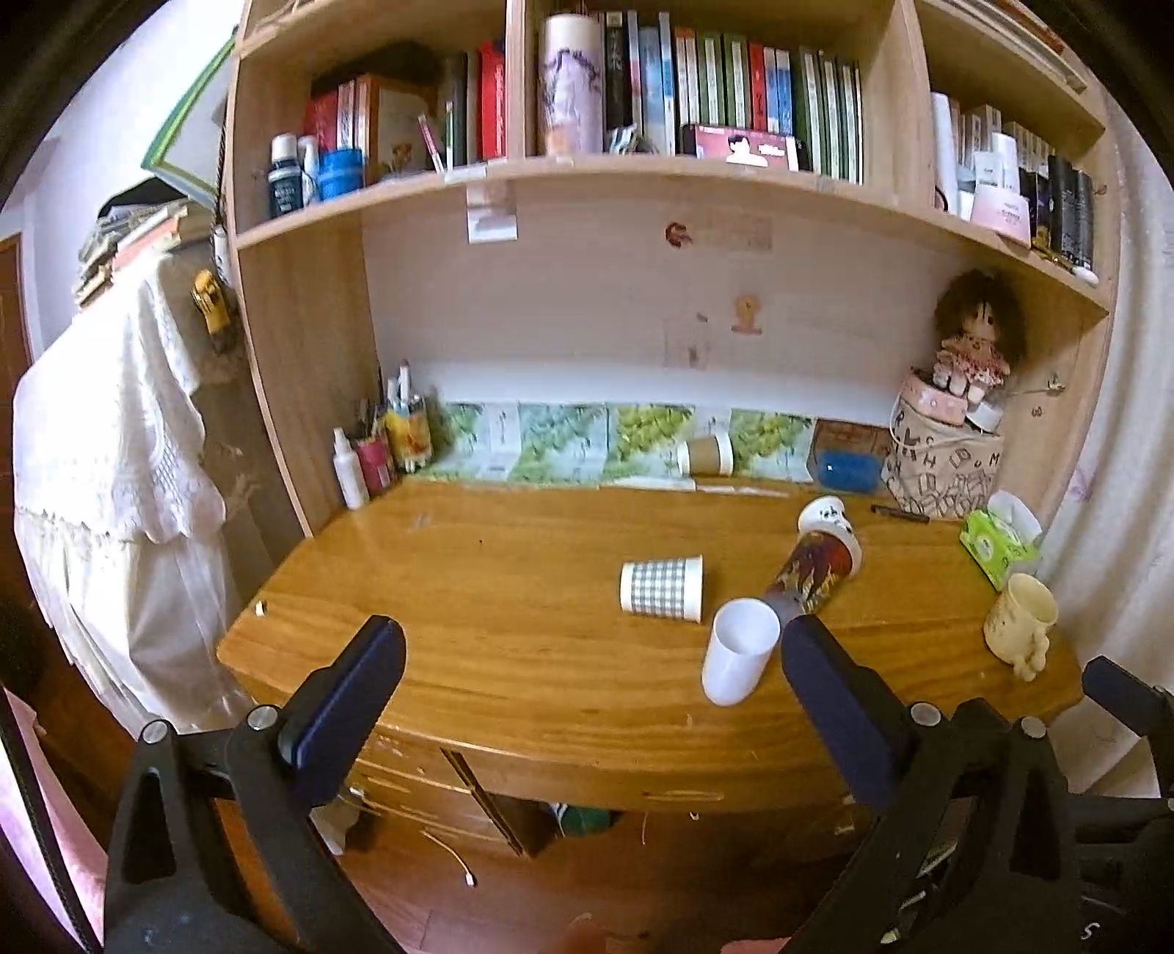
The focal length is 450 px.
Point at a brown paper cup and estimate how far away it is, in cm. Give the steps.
Position in the image: (706, 453)
Endpoints: (681, 456), (733, 455)
Apparent span = √((733 − 681)² + (456 − 455)²) = 52 px
Real span ≈ 8.4 cm
Depth = focal length × real span ÷ apparent span = 450 × 8.4 ÷ 52 = 72.7 cm
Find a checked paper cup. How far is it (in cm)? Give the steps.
Position in the image: (661, 586)
Endpoints: (619, 589), (703, 589)
Apparent span = 703 − 619 = 84 px
Real span ≈ 8.6 cm
Depth = focal length × real span ÷ apparent span = 450 × 8.6 ÷ 84 = 46.1 cm
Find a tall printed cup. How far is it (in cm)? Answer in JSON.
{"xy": [813, 570], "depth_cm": 43.4}
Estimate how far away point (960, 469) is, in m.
0.545
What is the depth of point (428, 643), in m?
0.444
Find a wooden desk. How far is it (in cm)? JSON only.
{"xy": [470, 586], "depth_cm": 52.1}
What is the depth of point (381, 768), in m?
0.468
